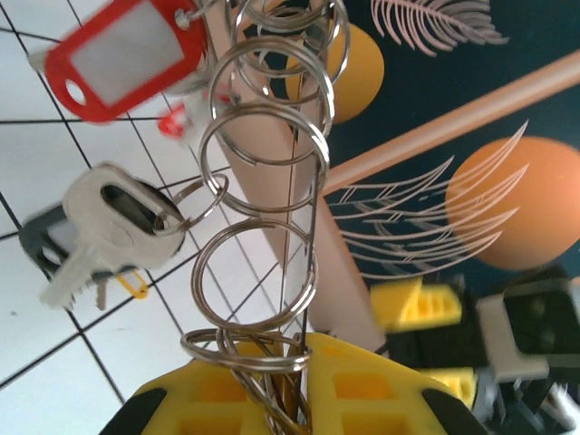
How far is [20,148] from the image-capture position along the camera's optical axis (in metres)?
0.328

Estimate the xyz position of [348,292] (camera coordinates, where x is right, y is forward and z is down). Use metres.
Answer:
(0.125, 0.747, 0.152)

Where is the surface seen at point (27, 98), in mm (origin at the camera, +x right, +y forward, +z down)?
(-260, 354, -121)

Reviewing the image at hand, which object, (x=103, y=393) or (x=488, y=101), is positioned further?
(x=488, y=101)

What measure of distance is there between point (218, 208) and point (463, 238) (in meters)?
0.439

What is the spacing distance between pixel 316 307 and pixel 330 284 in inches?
2.55

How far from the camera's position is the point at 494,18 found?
1.798ft

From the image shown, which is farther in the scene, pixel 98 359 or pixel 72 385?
pixel 98 359

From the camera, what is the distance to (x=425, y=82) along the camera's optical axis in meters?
0.603

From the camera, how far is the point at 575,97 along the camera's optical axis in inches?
21.27

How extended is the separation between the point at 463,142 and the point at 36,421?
2.158 ft

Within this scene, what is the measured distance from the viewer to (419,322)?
211mm

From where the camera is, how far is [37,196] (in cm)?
32.6

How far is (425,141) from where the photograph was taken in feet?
2.057

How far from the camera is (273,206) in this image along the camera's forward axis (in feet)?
2.404

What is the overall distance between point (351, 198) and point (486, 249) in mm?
258

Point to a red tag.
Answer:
[122,54]

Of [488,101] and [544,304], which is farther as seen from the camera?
[488,101]
